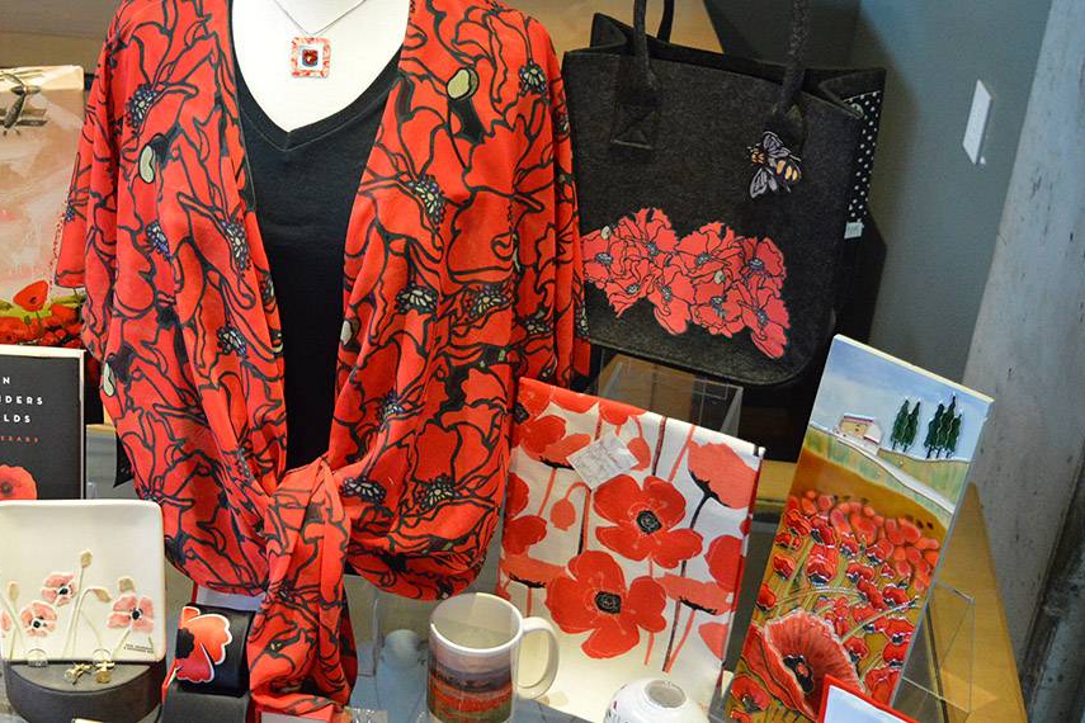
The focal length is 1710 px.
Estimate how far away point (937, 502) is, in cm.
157.6
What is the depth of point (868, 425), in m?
1.617
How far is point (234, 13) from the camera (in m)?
1.617
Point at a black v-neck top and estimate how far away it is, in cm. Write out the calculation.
Pixel: (311, 241)
Edge pixels: (301, 464), (317, 122)
Size in the image = sqrt((317 - 301)^2 + (464 - 122)^2) = 342 px
Physical size ≈ 32.5 cm
Depth = focal length * physical size / size in the image = 1710 * 32.5 / 342 = 162.5 cm
